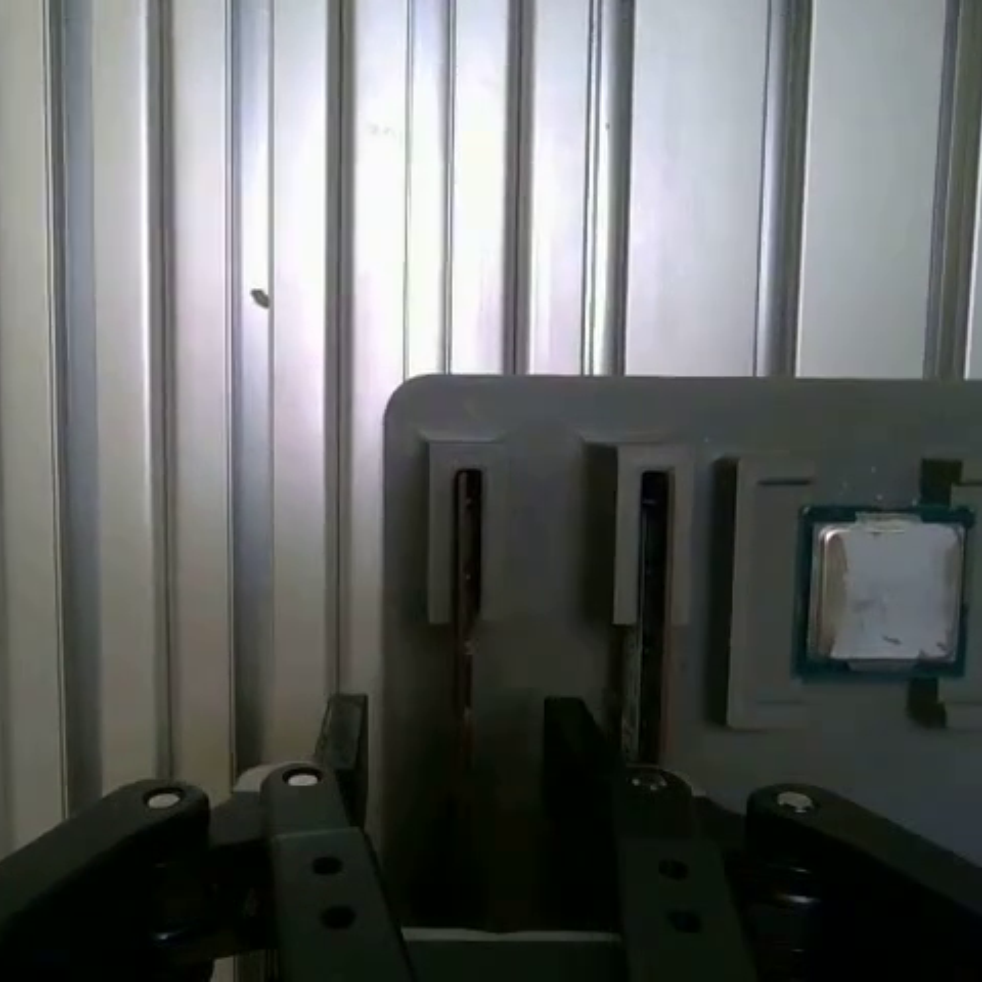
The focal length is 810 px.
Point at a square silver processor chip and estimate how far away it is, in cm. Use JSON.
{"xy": [884, 571], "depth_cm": 16.6}
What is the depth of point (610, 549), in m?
0.17
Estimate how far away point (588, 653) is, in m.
0.18
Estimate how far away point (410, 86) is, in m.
0.18
